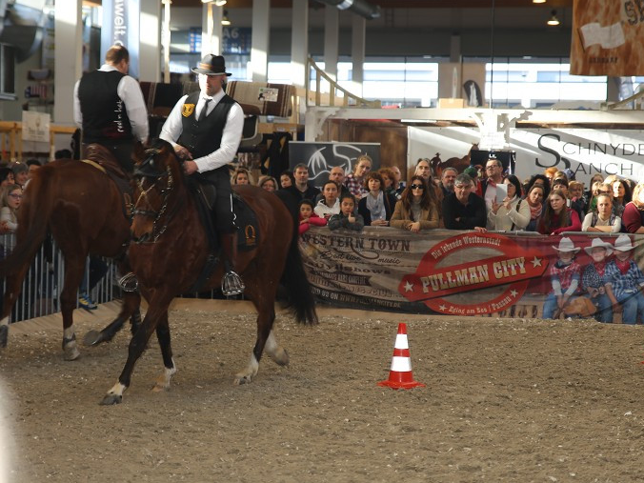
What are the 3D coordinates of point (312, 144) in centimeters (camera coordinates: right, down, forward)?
(-13, -142, 1559)

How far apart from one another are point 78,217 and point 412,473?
424 cm

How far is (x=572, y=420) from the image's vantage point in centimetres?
726

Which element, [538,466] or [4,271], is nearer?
[538,466]

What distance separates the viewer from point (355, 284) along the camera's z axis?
1280 centimetres

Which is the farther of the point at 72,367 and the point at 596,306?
the point at 596,306

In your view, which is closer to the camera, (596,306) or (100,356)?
(100,356)

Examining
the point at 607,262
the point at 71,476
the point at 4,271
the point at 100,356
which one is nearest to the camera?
the point at 71,476

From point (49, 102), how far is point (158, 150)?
2724 cm

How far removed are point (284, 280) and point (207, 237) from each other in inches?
47.4

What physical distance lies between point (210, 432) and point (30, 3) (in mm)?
31568

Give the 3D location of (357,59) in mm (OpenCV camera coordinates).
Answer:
(1340, -6862, 40284)

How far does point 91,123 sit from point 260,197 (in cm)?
184

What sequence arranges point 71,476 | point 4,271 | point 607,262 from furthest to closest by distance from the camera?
point 607,262 → point 4,271 → point 71,476

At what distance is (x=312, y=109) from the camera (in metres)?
20.0

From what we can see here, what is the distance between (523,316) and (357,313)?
1921mm

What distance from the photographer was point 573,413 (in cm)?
748

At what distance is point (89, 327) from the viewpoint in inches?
435

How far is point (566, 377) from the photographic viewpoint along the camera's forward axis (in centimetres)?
896

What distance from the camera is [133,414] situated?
7123 millimetres

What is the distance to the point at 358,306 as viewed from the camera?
12.8m

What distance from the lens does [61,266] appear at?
1189 cm

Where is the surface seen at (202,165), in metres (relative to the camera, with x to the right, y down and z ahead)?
(-0.89, -0.57, 7.90)
